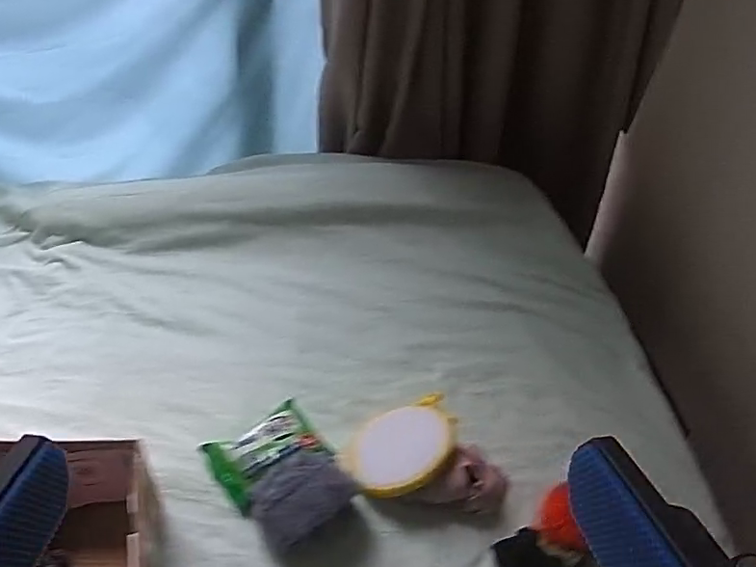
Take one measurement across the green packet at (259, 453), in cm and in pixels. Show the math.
True size: about 10.8 cm
Edge pixels: (218, 483), (308, 419)
Apparent size = sqrt((308 - 218)^2 + (483 - 419)^2) = 110 px
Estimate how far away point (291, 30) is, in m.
1.02
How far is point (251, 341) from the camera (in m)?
0.68
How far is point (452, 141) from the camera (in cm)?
98.0
